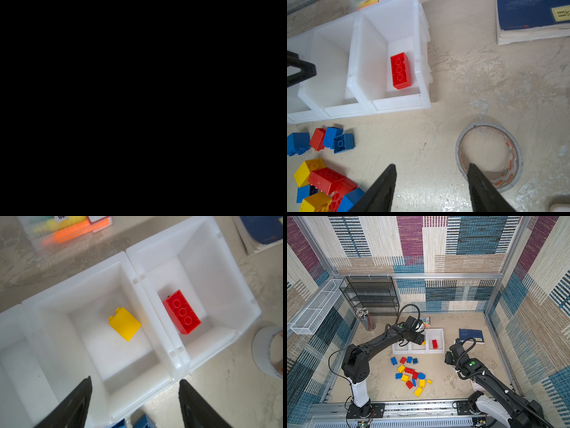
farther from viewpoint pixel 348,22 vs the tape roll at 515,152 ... pixel 348,22
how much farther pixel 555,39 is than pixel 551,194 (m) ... 0.031
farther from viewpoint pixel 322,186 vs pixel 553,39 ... pixel 322,186
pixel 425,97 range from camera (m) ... 0.194
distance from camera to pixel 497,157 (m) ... 0.188
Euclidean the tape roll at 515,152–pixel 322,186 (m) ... 0.351
